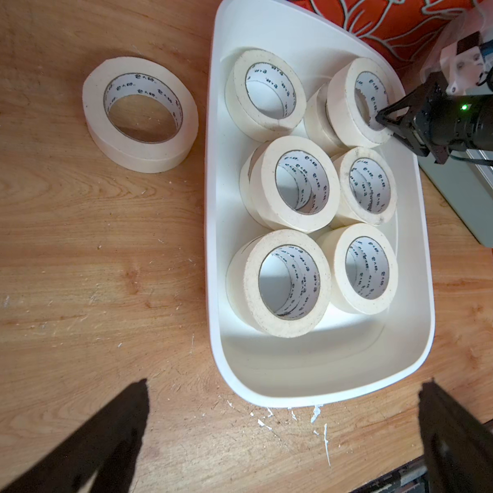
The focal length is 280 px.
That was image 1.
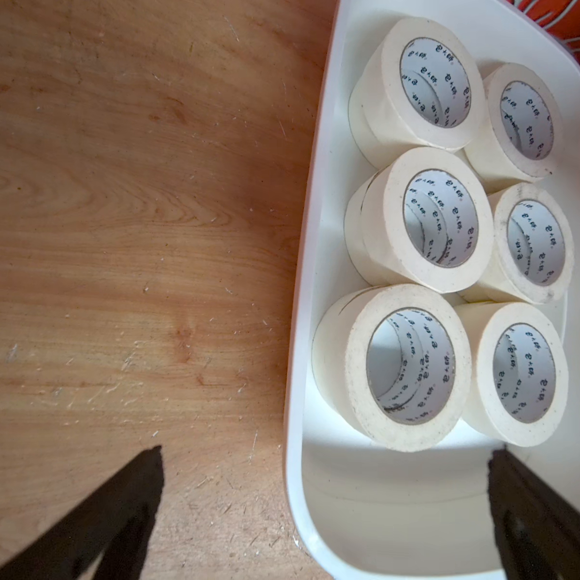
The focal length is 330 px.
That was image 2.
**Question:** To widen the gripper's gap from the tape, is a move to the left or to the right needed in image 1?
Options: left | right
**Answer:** right

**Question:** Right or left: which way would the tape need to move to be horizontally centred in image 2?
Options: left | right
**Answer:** left

